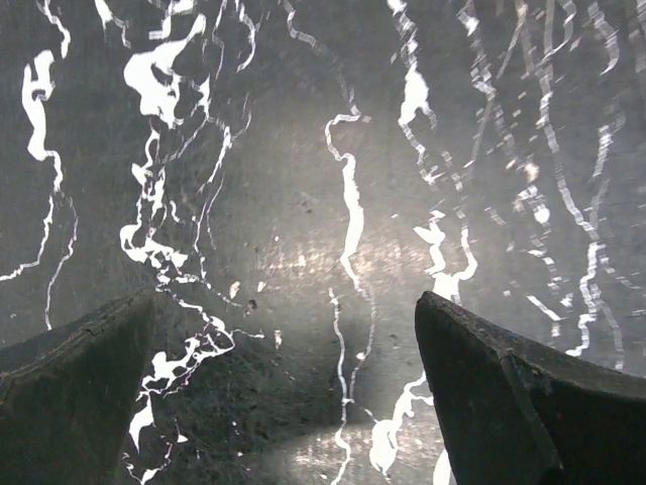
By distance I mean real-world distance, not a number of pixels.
Question: If I drew a straight line from the spot at (644, 208) to the spot at (536, 300), how long would it be?
Answer: Roughly 7.7 centimeters in a straight line.

Question: What's the z-distance of the spot at (387, 261) from the camera?
Answer: 20.1 centimeters.

Question: From this vantage point, how far off is the spot at (536, 300)?
Answer: That's 20.9 centimeters.

Question: What's the distance from my viewpoint to the spot at (548, 298)?
Answer: Roughly 21.0 centimeters.

Question: How much is the distance from the spot at (502, 248) to the spot at (387, 261)?
Answer: I get 5.6 centimeters.

Question: Can you tell me which is farther away, the spot at (644, 208) or the spot at (40, 42)?
Answer: The spot at (644, 208), by depth.

Question: Distance of the spot at (146, 201) from the lens?
Answer: Approximately 18.9 centimeters.

Question: Taking depth into account, what's the distance between the spot at (146, 201) and the spot at (40, 42)?
Answer: It comes to 9.3 centimeters.

